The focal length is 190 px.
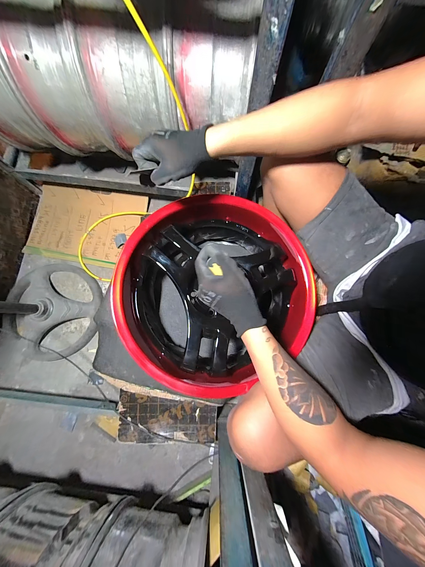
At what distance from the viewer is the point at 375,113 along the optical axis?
0.25 m

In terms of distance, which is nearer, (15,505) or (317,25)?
(15,505)

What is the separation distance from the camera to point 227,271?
28.3cm

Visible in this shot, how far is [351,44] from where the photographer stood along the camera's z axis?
338 mm

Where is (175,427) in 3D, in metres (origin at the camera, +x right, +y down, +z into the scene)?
(-0.115, 0.451, 0.593)

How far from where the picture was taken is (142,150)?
315 mm

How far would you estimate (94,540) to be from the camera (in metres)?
0.39

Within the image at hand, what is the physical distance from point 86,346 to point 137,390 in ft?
1.25

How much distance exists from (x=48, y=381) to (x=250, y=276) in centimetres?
95.8

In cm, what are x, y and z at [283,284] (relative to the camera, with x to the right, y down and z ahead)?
(18.0, 0.4, 48.0)

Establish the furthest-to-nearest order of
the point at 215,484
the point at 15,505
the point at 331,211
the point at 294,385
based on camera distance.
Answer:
1. the point at 215,484
2. the point at 15,505
3. the point at 331,211
4. the point at 294,385

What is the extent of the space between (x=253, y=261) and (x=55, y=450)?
3.383 ft

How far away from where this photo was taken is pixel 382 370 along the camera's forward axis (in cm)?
37.7

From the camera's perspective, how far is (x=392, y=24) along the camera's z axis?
0.31 meters

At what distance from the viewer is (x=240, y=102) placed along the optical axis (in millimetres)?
489

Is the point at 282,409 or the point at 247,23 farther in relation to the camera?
the point at 247,23

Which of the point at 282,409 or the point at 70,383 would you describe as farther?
the point at 70,383

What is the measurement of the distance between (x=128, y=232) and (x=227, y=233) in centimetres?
54.6

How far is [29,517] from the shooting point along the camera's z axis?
447mm

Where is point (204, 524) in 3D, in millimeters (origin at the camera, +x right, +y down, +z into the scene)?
(-21, 595, 467)

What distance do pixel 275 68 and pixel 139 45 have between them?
0.34m

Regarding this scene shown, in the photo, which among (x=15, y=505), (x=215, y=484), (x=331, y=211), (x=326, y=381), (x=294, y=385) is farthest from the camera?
(x=215, y=484)

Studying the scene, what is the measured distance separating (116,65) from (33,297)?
33.33 inches
